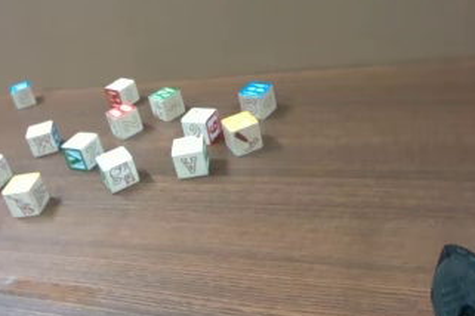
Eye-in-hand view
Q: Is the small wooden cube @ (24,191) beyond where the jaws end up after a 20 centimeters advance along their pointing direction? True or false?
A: true
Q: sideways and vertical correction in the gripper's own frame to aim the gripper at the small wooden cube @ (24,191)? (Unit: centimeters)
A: 16.9 centimeters left, 20.1 centimeters down
